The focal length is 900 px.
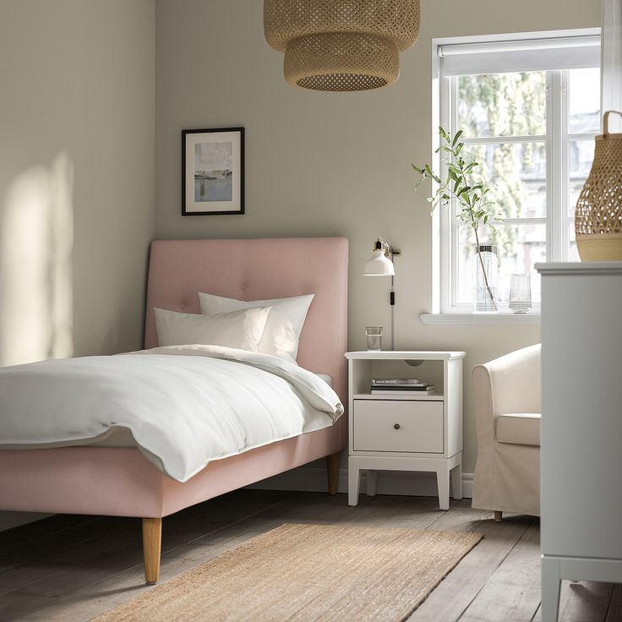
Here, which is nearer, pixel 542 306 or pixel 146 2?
pixel 542 306

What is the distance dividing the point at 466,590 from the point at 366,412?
5.09ft

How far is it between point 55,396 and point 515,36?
9.91 ft

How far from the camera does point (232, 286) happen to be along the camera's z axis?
15.0 ft

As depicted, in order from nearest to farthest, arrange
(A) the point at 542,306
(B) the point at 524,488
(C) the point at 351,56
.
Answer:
1. (A) the point at 542,306
2. (C) the point at 351,56
3. (B) the point at 524,488

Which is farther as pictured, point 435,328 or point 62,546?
point 435,328

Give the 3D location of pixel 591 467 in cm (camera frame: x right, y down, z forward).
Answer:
(60, 33, 192)

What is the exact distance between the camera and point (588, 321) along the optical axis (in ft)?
6.37

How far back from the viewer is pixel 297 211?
15.4 feet

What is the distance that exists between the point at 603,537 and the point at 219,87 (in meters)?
3.54

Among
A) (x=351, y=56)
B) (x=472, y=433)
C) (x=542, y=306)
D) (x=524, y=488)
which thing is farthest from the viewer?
(x=472, y=433)

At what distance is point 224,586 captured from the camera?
2.66m

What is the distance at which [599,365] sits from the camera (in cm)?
193

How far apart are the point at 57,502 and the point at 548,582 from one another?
4.88 feet

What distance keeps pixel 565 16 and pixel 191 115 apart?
78.1 inches

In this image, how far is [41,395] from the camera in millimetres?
2689

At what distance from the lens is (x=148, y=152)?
4859 mm

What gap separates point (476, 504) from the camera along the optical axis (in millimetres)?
3723

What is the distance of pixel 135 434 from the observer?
8.33ft

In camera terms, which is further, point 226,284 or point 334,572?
point 226,284

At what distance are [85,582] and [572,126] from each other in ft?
10.7

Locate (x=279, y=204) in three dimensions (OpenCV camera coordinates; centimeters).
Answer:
(-17, -56, 473)

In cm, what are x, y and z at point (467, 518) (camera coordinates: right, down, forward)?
(67, 88, 385)
